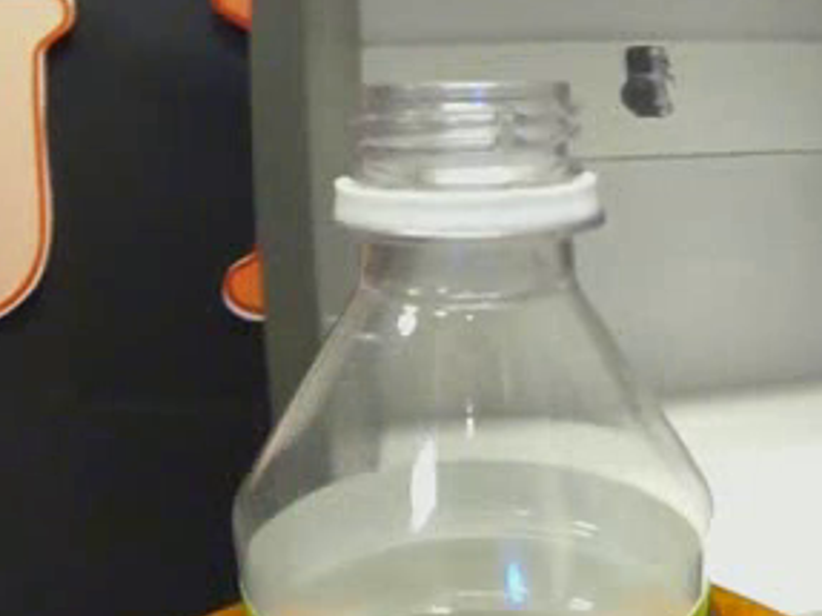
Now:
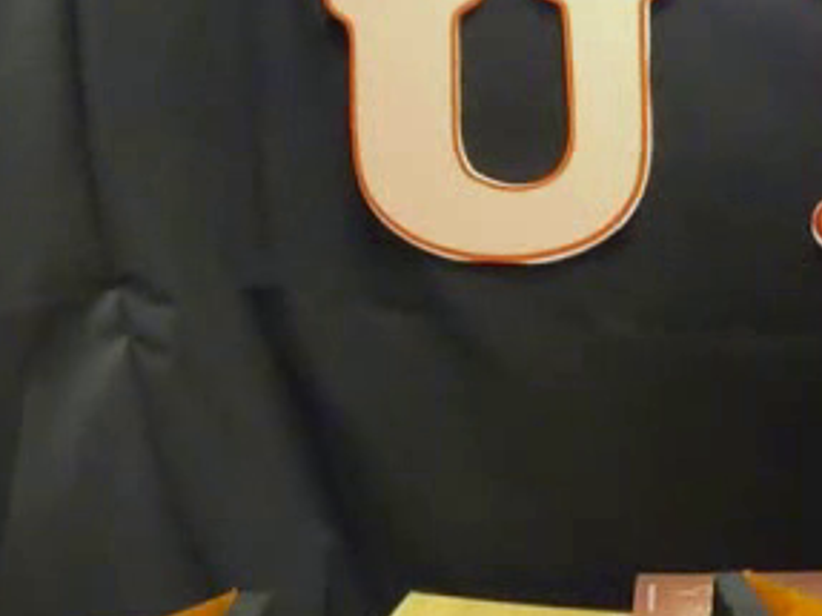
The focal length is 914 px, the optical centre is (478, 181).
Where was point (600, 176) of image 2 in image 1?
[5, 238]
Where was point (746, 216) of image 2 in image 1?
[147, 279]
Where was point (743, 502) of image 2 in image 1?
[176, 566]
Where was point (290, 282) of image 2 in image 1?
out of view
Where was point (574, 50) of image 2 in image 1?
out of view
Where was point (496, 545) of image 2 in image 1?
out of view
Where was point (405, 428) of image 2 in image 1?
out of view
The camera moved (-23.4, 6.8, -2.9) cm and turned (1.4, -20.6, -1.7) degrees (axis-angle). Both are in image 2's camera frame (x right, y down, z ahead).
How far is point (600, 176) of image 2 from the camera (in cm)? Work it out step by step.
In image 1: (5, 238)
Lens distortion: too large to triangulate
Depth ~ 78.5 cm
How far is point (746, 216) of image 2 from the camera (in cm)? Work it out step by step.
In image 1: (147, 279)
Lens distortion: too large to triangulate
Depth ~ 75.6 cm
